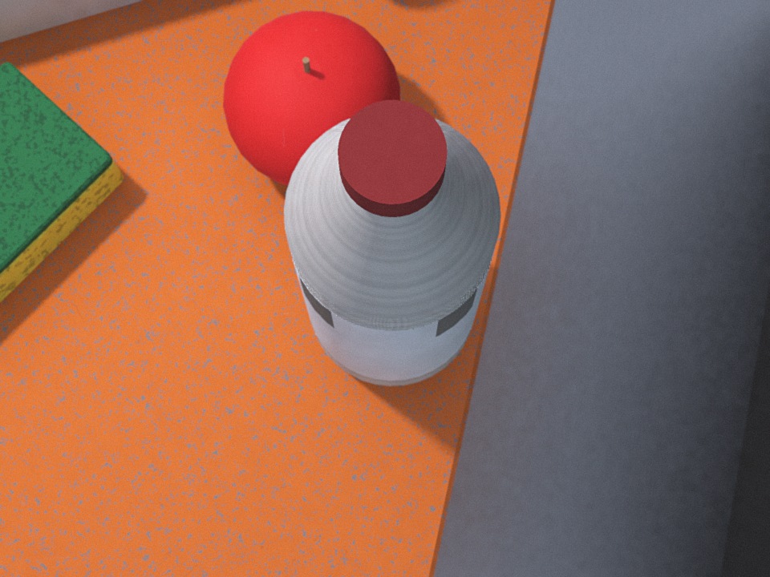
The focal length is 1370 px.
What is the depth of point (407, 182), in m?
0.372
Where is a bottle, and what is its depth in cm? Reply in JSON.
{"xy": [392, 240], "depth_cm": 39.9}
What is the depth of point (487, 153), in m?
0.583
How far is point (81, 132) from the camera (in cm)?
55.5
